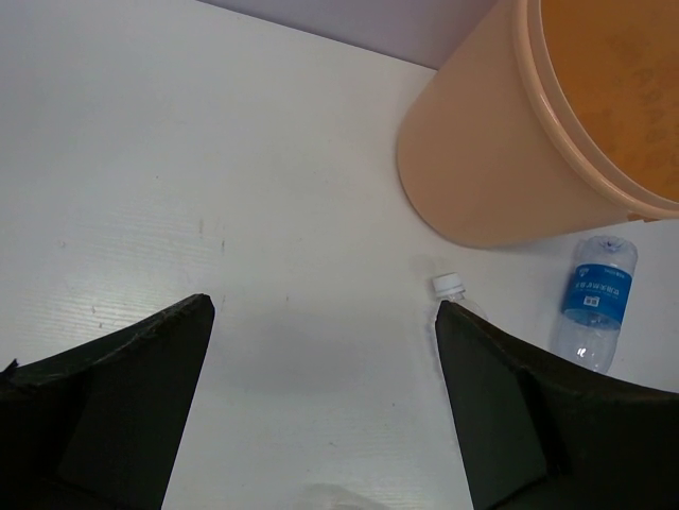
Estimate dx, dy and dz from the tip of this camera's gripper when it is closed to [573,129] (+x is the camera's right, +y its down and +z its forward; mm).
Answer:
(154, -99, 112)

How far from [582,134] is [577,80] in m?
0.229

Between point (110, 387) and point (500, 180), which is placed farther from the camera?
point (500, 180)

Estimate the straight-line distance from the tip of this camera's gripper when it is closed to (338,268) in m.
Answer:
0.302

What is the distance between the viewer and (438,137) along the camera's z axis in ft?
1.270

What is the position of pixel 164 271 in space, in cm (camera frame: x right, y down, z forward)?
(-16.7, 1.2, 39.7)

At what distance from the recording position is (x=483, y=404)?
10.1cm

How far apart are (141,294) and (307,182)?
0.201m

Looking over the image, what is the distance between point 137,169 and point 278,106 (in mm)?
160

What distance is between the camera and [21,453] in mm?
62

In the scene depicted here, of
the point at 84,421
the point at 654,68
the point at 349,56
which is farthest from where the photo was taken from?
the point at 349,56

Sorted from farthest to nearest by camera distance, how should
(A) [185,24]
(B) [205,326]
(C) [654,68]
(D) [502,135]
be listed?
1. (A) [185,24]
2. (C) [654,68]
3. (D) [502,135]
4. (B) [205,326]

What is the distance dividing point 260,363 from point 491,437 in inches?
13.52

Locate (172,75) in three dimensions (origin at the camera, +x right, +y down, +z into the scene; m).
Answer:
(-0.171, -0.187, 0.423)

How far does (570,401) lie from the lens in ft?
0.208

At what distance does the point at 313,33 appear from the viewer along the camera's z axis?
48.1cm

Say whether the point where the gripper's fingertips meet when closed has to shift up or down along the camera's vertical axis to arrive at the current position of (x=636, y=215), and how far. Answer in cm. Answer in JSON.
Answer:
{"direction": "up", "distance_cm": 4.8}

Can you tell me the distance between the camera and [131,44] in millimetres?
414

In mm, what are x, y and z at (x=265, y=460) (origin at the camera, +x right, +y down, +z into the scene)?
(-72, 196, 403)

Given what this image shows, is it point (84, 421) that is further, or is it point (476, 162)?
point (476, 162)

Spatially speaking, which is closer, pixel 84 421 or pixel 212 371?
pixel 84 421

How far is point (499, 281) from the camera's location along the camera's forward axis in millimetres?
514

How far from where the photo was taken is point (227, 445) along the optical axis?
0.394m

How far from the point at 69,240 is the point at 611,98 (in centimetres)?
55.2

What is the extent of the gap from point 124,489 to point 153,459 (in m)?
0.014

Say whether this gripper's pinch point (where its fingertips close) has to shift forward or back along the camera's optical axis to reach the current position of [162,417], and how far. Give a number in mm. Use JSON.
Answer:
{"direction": "back", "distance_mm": 39}

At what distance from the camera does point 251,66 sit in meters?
0.450
